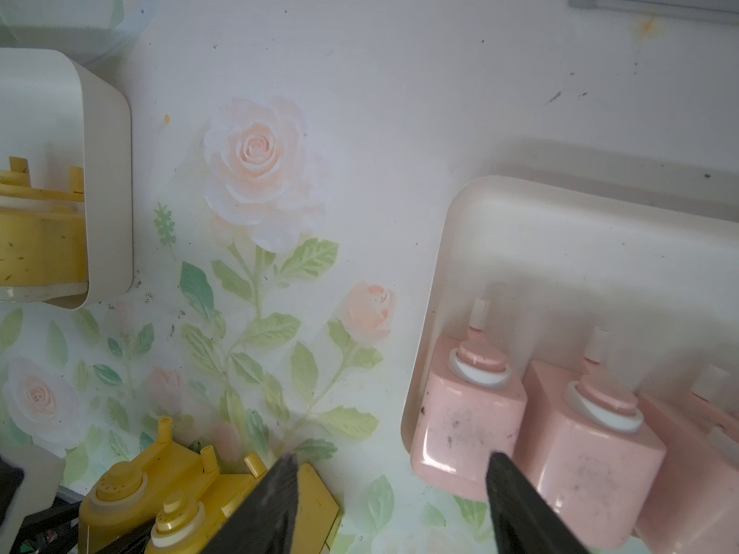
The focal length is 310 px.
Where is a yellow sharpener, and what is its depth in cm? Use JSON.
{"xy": [124, 501], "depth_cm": 23.8}
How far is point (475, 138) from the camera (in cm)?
21.8
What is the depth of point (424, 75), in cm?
21.9
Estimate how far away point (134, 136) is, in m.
0.273
